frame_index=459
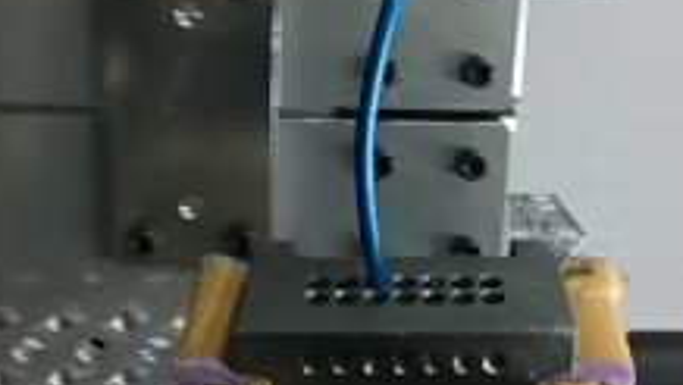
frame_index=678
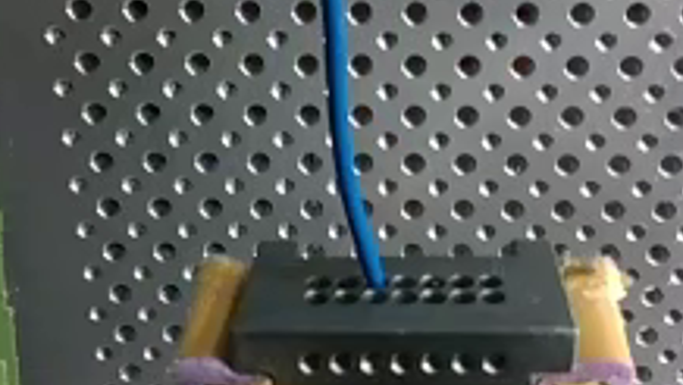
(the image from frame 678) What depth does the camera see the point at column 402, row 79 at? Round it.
35 cm
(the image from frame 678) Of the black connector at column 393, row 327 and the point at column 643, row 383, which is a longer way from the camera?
the point at column 643, row 383
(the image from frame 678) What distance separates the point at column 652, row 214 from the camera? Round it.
37 cm
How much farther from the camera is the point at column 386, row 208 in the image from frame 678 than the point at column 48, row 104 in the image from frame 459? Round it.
8 cm
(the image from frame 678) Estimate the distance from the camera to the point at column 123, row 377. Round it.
42 cm
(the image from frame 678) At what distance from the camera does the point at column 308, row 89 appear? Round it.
35 cm
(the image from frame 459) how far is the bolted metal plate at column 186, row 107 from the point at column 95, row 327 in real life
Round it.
8 cm
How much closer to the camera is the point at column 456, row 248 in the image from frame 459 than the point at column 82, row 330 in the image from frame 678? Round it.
10 cm
